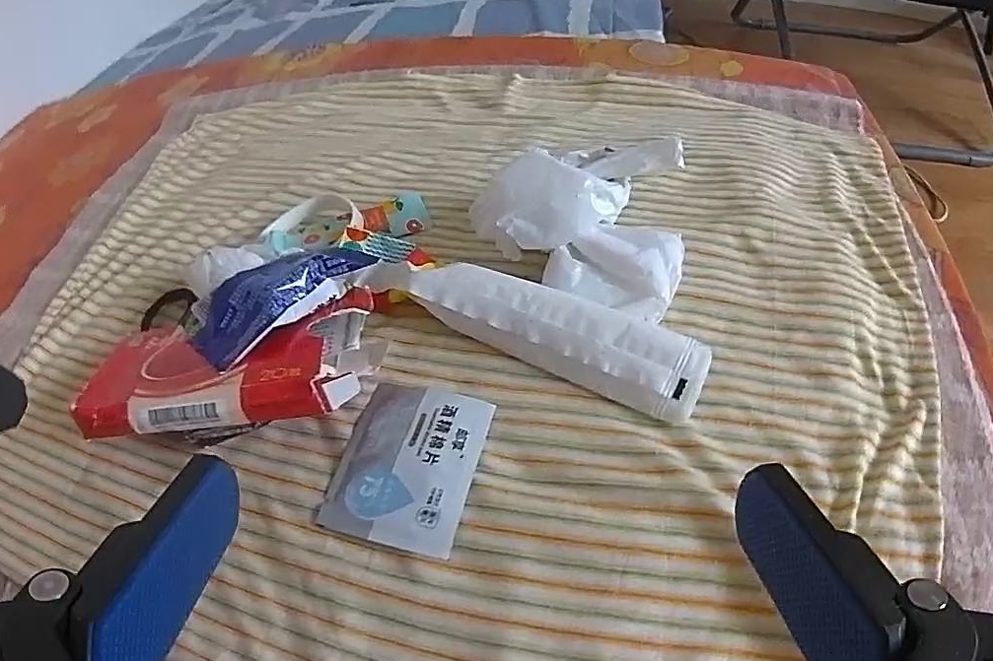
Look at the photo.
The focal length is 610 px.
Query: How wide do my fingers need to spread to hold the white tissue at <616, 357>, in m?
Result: 0.036
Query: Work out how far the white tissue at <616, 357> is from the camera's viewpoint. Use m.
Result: 0.267
